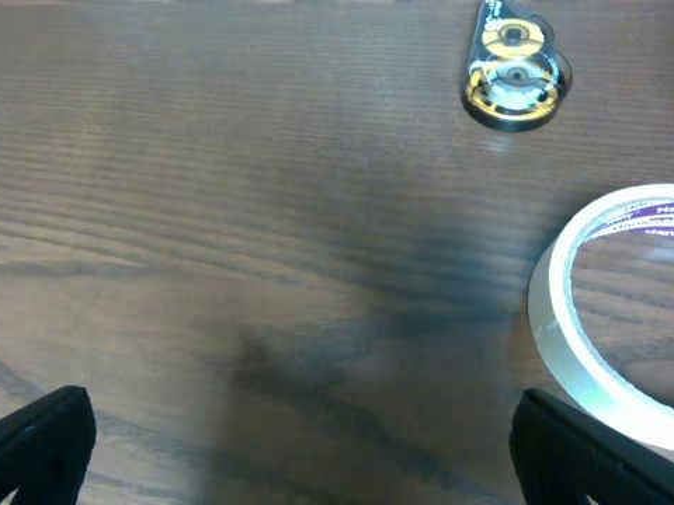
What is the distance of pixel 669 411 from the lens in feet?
0.466

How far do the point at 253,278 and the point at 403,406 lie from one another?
3.15 inches

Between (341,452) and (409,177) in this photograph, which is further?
(409,177)

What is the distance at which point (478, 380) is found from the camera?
17.3 centimetres

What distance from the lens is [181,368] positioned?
0.593 feet

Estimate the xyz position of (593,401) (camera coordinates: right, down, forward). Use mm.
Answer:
(84, 49, 156)

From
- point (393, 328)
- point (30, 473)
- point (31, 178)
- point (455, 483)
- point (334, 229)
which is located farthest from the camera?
point (31, 178)

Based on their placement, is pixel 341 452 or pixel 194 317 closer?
pixel 341 452

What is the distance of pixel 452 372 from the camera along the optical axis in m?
0.175

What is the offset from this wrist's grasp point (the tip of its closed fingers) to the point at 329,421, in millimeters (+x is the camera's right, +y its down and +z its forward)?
(6, 29, 75)

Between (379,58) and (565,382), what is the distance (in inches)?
7.11

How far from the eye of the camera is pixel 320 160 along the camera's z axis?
22.1 centimetres

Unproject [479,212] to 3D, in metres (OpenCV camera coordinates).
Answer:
(0.061, -0.017, 0.204)

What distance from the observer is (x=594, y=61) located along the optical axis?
237 millimetres

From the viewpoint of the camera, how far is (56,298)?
197 mm

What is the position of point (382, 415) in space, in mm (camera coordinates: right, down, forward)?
(16, 60, 169)

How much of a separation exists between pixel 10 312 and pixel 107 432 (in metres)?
0.077

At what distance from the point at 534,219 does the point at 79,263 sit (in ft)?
0.673

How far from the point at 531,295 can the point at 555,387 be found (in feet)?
0.112

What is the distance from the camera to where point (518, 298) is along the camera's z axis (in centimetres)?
18.6

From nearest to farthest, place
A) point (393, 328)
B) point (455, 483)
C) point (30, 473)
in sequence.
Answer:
1. point (30, 473)
2. point (455, 483)
3. point (393, 328)

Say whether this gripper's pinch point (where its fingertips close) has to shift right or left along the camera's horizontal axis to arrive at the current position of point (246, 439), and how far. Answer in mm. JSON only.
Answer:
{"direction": "left", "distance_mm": 25}

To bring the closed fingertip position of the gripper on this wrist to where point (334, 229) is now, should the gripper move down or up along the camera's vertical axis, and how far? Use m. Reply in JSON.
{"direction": "up", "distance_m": 0.044}

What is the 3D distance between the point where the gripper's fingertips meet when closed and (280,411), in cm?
8.2

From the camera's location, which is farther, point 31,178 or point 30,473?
point 31,178

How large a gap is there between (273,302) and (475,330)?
8.1 centimetres

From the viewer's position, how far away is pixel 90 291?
0.648 ft
